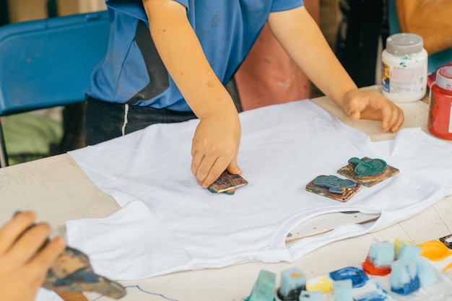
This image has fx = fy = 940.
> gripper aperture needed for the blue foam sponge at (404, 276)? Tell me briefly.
0.03 metres, roughly.
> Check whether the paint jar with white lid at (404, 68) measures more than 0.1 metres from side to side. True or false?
False
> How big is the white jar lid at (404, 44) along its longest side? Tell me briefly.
0.06 metres, roughly.
